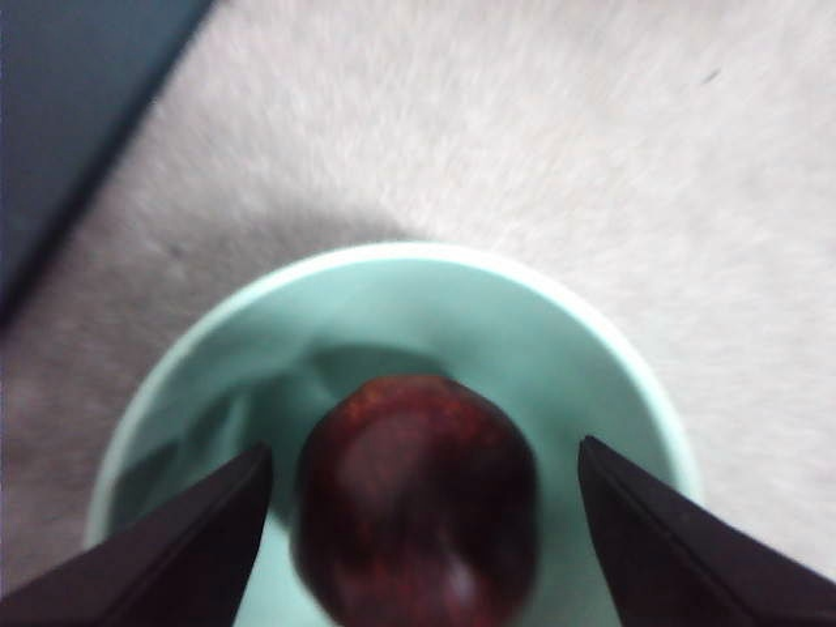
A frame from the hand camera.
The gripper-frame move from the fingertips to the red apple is 0.1in left, 0.1in down and 0.7in back.
